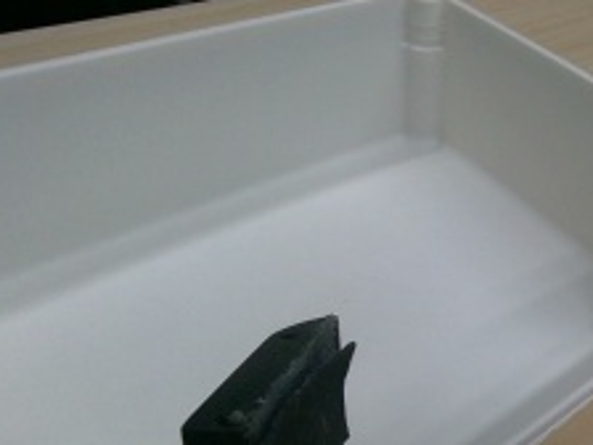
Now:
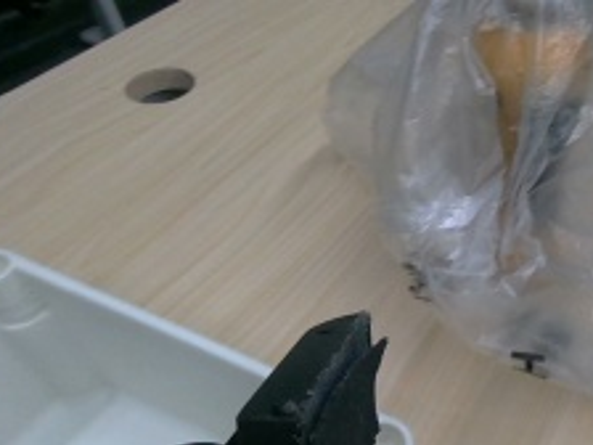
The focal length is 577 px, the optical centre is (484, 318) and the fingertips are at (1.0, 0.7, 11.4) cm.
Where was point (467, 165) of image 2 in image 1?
out of view
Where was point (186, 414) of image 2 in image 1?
[502, 178]
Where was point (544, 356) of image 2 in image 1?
out of view
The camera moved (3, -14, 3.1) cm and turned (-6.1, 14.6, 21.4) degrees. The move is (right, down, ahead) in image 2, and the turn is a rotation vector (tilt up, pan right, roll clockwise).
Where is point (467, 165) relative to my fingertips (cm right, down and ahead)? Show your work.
In image 1: out of view, so can't triangulate
Depth by eye ~ 23.6 cm
Right of the camera = (x - centre x) * depth / focal length = (467 - 484) * 23.6 / 577 = -0.7 cm
Down from the camera = (y - centre y) * depth / focal length = (165 - 318) * 23.6 / 577 = -6.3 cm
From the fingertips = (right, down, depth) - fingertips = (-0.7, -6.3, 23.6) - (1.0, 0.7, 11.4) = (-1.7, -7.0, 12.2) cm
Between the fingers? no
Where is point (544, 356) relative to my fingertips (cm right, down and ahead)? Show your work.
In image 1: out of view, so can't triangulate
Depth by eye ~ 23.5 cm
Right of the camera = (x - centre x) * depth / focal length = (544 - 484) * 23.5 / 577 = 2.4 cm
Down from the camera = (y - centre y) * depth / focal length = (356 - 318) * 23.5 / 577 = 1.5 cm
From the fingertips = (right, down, depth) - fingertips = (2.4, 1.5, 23.5) - (1.0, 0.7, 11.4) = (1.4, 0.8, 12.1) cm
Between the fingers? no
